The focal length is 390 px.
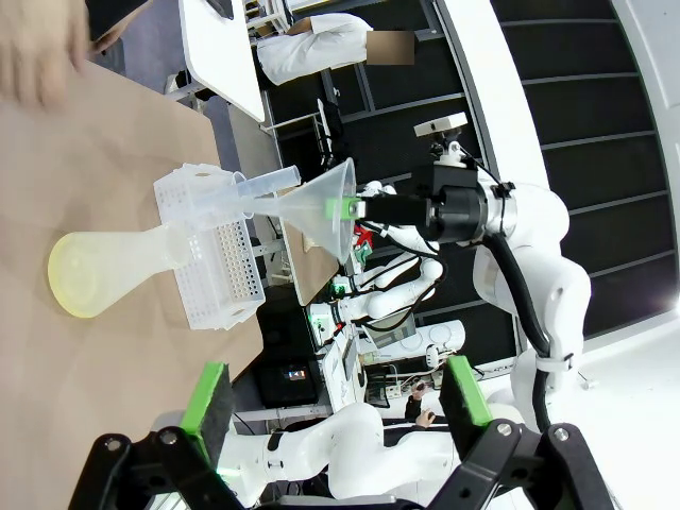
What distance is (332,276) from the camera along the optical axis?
2.535 meters

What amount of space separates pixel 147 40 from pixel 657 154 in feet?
18.396

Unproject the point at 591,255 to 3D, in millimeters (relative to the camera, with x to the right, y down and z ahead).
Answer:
(3073, -77, 3980)

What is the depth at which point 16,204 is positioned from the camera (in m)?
0.314

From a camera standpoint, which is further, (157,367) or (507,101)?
(507,101)

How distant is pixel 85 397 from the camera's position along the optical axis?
36.3cm

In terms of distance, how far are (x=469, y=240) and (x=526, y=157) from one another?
4233mm

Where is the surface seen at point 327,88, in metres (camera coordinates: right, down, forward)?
(-0.130, -2.162, 4.483)

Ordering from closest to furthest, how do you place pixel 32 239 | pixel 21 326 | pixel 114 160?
pixel 21 326, pixel 32 239, pixel 114 160

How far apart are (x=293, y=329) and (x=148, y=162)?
55.40 inches

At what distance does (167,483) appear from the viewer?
10.0 centimetres

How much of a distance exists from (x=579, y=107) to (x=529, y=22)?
4.033 feet

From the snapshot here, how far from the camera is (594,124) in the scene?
3747 millimetres

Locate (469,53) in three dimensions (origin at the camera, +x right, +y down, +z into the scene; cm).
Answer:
(155.2, -246.9, 392.6)

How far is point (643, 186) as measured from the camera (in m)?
3.711

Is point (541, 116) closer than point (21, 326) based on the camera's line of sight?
No

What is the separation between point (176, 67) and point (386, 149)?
9.166ft

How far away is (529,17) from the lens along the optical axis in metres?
3.698

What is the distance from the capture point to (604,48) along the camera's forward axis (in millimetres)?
3543

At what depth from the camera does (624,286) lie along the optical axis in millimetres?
3938

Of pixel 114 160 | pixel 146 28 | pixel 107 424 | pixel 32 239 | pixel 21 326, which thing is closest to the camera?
pixel 21 326

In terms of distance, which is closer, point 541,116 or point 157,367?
point 157,367

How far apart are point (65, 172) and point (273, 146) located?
14.834ft
